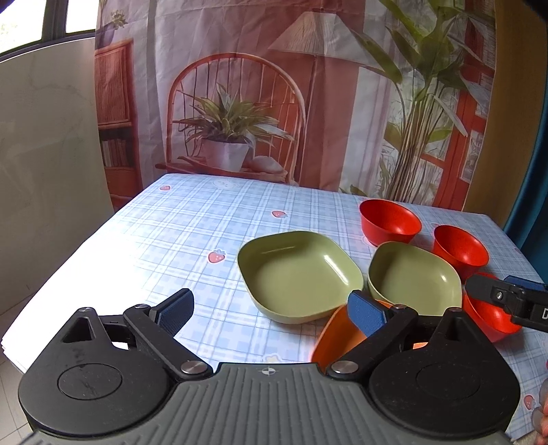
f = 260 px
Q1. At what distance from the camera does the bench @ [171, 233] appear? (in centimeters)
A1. 40.9 centimeters

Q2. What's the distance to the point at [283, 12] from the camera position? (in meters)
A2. 0.451 meters

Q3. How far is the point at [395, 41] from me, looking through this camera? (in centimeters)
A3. 43.0 centimeters

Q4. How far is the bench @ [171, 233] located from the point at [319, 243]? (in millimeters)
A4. 240 millimeters

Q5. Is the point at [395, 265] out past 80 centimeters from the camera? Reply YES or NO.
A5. NO

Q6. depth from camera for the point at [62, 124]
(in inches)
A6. 27.1 inches

